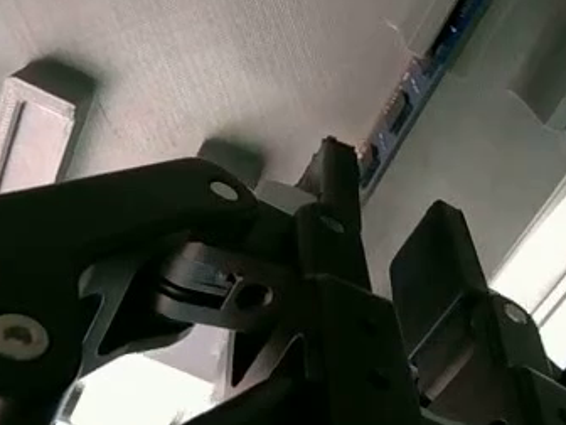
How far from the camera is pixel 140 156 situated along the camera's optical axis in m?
0.18

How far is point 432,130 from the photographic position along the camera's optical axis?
6.79 inches

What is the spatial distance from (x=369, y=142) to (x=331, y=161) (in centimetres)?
2.6

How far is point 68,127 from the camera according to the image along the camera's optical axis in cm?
17.0

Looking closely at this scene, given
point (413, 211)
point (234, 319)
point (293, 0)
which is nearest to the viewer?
point (234, 319)

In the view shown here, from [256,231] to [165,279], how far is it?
18mm

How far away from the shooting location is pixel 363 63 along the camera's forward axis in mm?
167

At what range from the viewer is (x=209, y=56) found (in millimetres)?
169

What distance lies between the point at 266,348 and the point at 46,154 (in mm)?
93

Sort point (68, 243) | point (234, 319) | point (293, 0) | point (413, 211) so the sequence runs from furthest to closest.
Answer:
point (413, 211) > point (293, 0) > point (234, 319) > point (68, 243)

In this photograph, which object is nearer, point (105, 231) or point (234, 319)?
point (105, 231)

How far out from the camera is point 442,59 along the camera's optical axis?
0.14 meters

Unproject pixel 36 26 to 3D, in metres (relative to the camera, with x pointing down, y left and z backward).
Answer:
(-0.045, 0.059, -0.169)

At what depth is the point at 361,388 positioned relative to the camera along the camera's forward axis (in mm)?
81

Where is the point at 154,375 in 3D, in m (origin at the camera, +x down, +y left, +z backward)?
(0.054, 0.043, -0.223)

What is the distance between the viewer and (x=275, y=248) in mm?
118

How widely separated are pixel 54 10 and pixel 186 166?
0.07m

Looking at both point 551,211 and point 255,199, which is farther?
point 551,211

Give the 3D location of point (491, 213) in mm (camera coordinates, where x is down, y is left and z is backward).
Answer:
(0, -58, -182)

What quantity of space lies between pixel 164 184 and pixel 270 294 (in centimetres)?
2.6

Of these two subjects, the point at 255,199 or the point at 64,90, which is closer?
the point at 255,199

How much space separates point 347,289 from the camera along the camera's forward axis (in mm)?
99

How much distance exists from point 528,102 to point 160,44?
0.296ft
